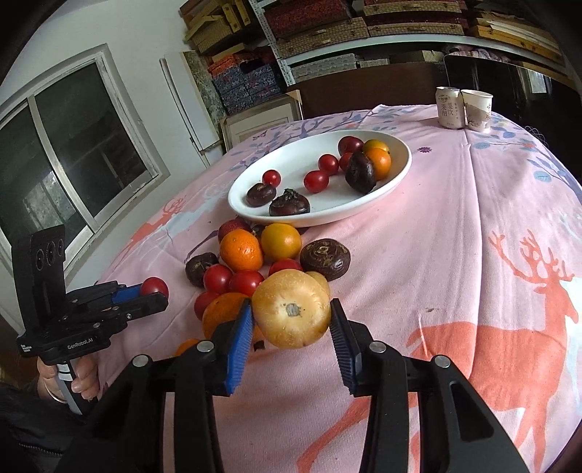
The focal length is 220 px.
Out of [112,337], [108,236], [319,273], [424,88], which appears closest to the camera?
[319,273]

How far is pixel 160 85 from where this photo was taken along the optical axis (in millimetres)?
1006

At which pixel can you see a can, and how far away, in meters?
(447,107), 0.307 meters

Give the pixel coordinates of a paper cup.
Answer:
(477, 109)

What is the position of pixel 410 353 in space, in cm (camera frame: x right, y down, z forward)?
(7.2, 6.5, 11.4)

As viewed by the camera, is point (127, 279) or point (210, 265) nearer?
point (210, 265)

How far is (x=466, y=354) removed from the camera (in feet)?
0.31

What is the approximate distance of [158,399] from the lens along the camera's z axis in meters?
0.05

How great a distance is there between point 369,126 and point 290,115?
92.2 cm

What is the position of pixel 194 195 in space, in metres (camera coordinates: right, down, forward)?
(-0.224, -0.118, 0.463)

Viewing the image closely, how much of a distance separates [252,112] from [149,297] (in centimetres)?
148.5

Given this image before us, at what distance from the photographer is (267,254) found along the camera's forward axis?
8.04 inches

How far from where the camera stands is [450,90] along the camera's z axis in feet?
0.93

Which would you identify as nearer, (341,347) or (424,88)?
(341,347)

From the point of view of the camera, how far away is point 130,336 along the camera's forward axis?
7.97 inches

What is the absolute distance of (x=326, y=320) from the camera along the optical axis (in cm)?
11.0

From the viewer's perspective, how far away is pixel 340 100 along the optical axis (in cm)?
105.1

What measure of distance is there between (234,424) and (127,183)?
1.63 metres

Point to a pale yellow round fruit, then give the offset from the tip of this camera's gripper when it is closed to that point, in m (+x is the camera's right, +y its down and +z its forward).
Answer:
(291, 313), offset (-0.002, -0.005, -0.024)

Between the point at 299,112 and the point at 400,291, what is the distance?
4.285ft
